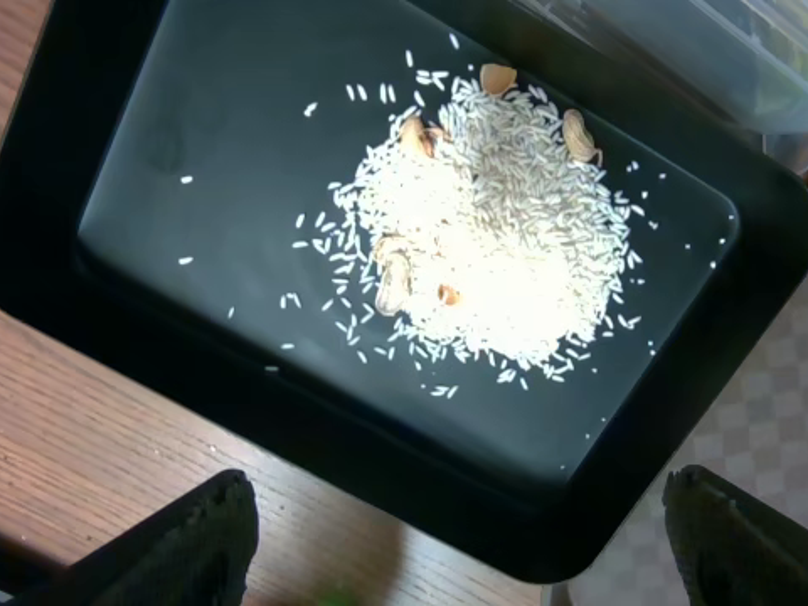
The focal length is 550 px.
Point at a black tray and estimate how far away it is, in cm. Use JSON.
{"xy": [499, 465], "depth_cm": 25.5}
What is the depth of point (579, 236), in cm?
22.7
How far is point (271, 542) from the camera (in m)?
0.268
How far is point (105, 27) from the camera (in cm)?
19.9
